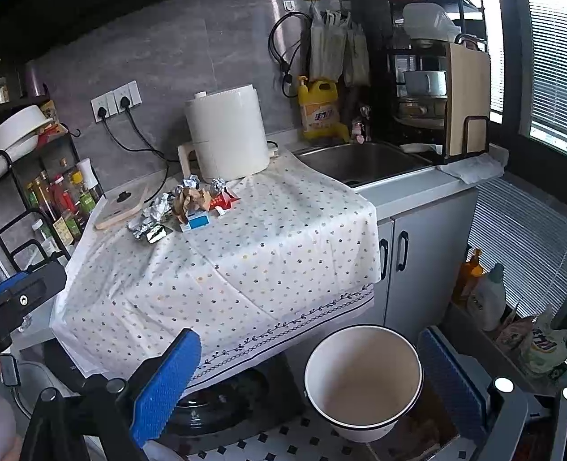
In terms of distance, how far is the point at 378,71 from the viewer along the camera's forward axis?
33.10 inches

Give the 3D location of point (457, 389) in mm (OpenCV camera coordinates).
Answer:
(57, 52, 66)

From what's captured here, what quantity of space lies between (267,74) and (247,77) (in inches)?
2.86

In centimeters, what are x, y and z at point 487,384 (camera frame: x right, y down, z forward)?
(6.3, 4.7, 5.8)

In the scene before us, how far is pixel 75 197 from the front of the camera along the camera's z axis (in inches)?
26.92

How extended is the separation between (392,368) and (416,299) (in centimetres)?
29.4

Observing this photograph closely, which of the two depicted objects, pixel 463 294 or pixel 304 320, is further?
pixel 463 294

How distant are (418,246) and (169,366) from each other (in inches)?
27.36

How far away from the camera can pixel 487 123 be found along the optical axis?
0.591 m

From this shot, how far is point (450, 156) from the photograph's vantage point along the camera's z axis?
2.105 ft

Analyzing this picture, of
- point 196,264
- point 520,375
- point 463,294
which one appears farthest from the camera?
point 463,294

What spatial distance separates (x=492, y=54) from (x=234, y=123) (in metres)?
0.777

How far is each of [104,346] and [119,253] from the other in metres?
0.219

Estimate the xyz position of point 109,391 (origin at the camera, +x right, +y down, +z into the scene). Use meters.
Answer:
(-0.057, 0.049, 0.063)

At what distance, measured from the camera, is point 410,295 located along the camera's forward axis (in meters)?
0.765

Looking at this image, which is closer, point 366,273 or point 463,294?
point 366,273

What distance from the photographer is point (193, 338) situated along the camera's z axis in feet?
0.351

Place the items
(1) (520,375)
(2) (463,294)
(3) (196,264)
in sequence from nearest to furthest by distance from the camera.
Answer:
(3) (196,264) → (1) (520,375) → (2) (463,294)

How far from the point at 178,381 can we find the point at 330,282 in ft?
1.656

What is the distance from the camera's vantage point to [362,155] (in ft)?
2.961

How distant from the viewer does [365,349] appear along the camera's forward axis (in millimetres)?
597

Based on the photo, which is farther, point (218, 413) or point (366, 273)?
point (218, 413)

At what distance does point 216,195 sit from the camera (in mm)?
702
